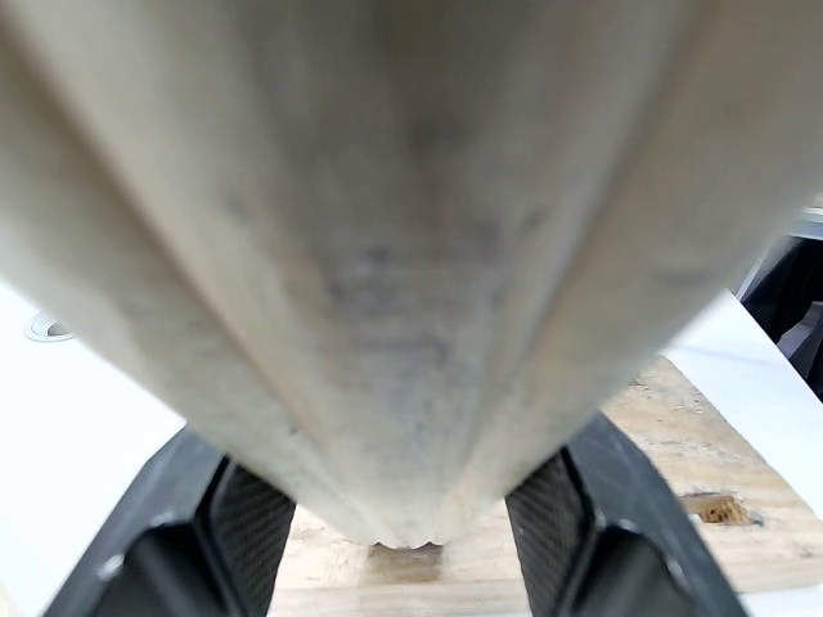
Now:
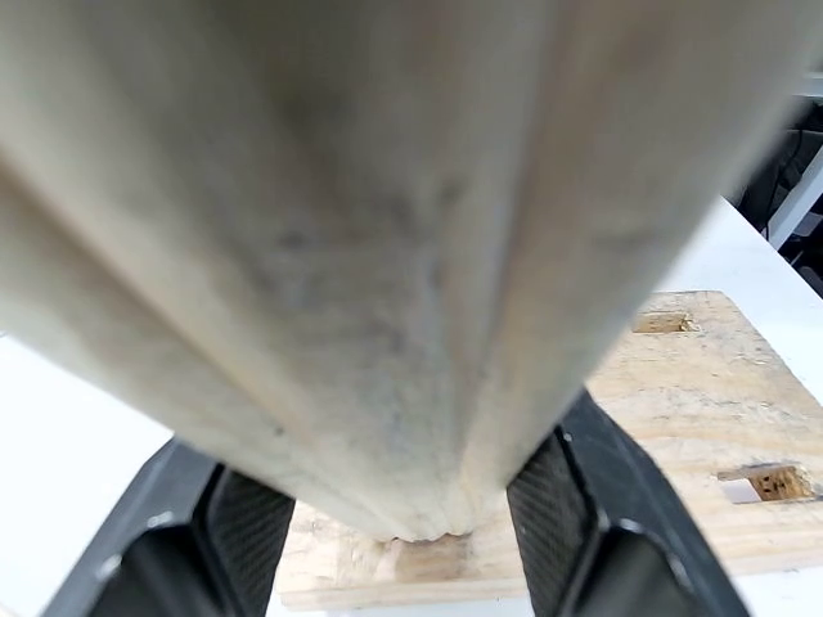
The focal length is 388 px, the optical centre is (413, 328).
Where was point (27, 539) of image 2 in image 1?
[22, 503]
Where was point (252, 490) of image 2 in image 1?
on the gripper
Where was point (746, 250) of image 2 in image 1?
[783, 395]
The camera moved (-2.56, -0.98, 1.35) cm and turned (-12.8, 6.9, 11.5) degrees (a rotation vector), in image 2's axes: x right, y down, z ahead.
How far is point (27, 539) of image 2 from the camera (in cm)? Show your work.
In image 1: (22, 503)
Lens distortion: small
Corrected for the turn = (22, 503) rotated by (12.8, -6.9, -11.5) degrees = (0, 501)
Parallax in y = 501 - 539 = -38 px
Pixels from centre = 501 - 328 = 173 px
Depth = (focal length · move down - pixels from centre · move ahead) / parallax = (388 · (-0.98) - 173 · 1.35) / (-38) = (-380.24 - 233.55) / (-38) = -613.79 / (-38) = 16.2 cm
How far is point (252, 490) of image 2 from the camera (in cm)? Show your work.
In image 1: it moves with the camera, so can't triangulate
Estimated depth ≈ 6.6 cm
